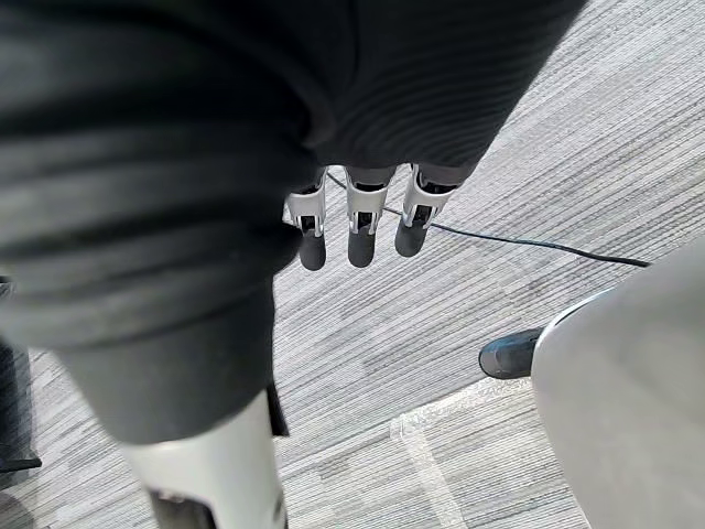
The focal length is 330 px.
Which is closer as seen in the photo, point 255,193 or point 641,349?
point 255,193

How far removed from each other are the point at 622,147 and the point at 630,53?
150mm

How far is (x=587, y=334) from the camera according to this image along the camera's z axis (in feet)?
0.560

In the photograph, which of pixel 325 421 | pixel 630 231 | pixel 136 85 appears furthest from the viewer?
pixel 325 421

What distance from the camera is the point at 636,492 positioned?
15.0cm

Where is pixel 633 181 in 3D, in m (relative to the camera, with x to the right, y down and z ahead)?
(0.426, -0.142, 0.483)

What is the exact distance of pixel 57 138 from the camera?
3.6cm

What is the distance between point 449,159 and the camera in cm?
8.5

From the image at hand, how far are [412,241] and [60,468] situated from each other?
1372 mm

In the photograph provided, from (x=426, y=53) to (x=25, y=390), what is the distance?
1.571 meters

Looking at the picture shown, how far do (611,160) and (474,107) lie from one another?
1.949ft

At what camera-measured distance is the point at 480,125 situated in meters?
0.070

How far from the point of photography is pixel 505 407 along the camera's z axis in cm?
52.4

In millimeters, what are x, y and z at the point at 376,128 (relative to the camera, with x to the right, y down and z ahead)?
(6, -29, 64)

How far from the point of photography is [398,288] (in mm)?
609

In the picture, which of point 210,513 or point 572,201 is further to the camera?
point 572,201

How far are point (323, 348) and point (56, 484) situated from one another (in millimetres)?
1046

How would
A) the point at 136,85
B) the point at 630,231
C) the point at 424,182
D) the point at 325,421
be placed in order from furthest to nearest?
the point at 325,421, the point at 630,231, the point at 424,182, the point at 136,85

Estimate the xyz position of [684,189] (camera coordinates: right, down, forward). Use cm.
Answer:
(48.1, -12.5, 45.9)

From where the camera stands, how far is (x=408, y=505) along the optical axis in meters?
0.571

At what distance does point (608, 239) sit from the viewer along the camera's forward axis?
1.605ft

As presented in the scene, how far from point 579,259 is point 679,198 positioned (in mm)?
149

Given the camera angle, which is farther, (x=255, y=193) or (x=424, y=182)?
(x=424, y=182)
